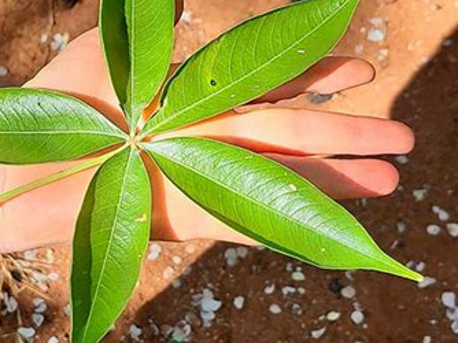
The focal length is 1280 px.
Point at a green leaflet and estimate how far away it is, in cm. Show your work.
Location: (272, 203)
Edge pixels: (148, 143), (417, 280)
Span in the image = √((417 − 148)² + (280 − 143)²) = 302 px
Real span ≈ 13.4 cm
Depth = focal length × real span ÷ span in the image = 1280 × 13.4 ÷ 302 = 56.8 cm
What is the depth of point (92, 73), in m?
0.691
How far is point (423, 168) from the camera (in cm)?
85.4
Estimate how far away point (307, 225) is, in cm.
56.2
